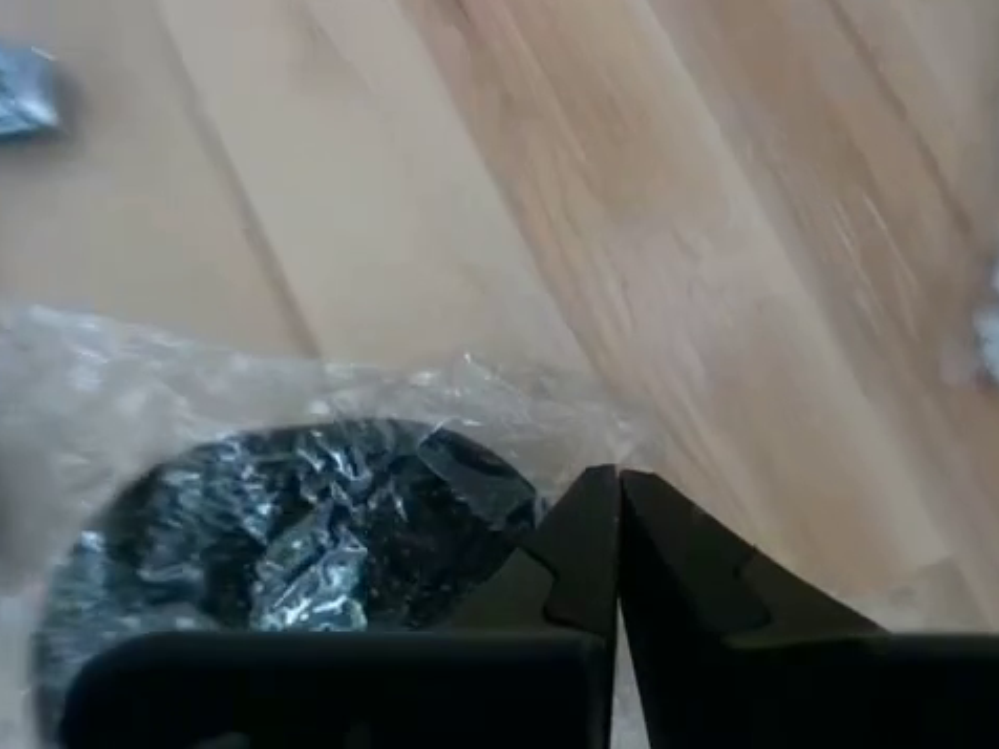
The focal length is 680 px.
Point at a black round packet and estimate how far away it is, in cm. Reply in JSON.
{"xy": [330, 527], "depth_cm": 12.0}
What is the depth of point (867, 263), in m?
0.129
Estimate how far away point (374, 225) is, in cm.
12.9
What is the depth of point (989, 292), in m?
0.129
